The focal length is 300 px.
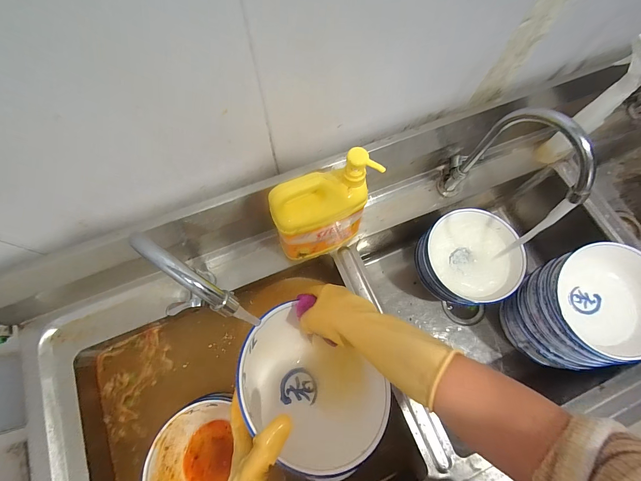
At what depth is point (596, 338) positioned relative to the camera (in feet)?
1.852

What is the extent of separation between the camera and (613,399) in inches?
20.66

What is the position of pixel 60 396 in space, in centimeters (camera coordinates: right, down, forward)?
(-44.7, 26.8, 51.1)

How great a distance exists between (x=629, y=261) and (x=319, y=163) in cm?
60.7

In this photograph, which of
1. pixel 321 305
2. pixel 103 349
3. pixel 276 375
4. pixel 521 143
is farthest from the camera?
pixel 521 143

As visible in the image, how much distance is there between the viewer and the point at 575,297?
1.939 feet

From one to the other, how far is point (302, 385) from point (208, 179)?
0.348 meters

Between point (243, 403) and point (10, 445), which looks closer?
point (243, 403)

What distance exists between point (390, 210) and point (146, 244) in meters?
0.464

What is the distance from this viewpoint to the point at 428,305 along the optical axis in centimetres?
76.0

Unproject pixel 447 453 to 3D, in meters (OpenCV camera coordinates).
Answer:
(0.206, 0.345, 0.482)

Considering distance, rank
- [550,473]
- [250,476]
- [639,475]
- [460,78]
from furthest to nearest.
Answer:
[460,78]
[250,476]
[550,473]
[639,475]

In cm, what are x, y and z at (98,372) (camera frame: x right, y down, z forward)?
(-42.6, 25.3, 57.2)

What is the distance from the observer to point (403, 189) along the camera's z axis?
63.1 cm

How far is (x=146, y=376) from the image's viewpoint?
58.5 cm

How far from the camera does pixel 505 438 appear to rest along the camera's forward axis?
261mm

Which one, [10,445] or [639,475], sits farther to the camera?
[10,445]

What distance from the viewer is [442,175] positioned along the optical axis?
65.0 cm

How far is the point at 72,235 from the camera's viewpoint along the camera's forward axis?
457mm

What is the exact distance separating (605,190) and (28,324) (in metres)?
1.476

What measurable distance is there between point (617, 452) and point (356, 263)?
1.368ft

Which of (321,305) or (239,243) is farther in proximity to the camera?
(239,243)

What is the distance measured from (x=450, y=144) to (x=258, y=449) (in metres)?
0.589
